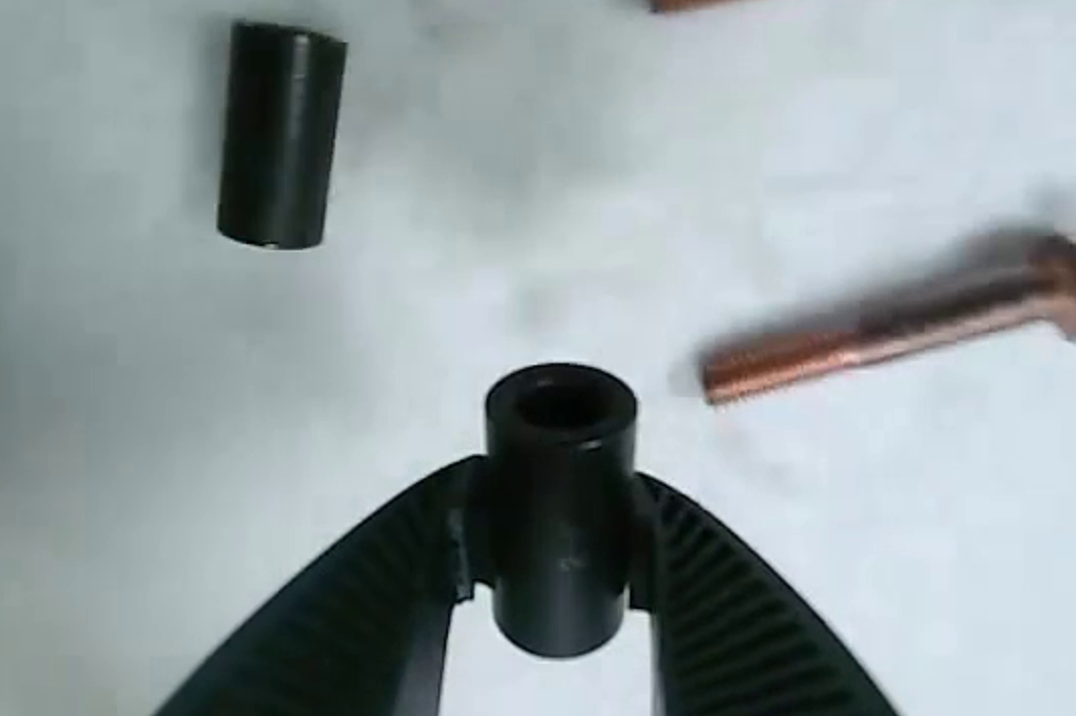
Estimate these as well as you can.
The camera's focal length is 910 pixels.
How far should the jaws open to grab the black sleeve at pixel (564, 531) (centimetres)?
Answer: Roughly 2.1 cm
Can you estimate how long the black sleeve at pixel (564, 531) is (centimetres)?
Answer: Roughly 4.0 cm
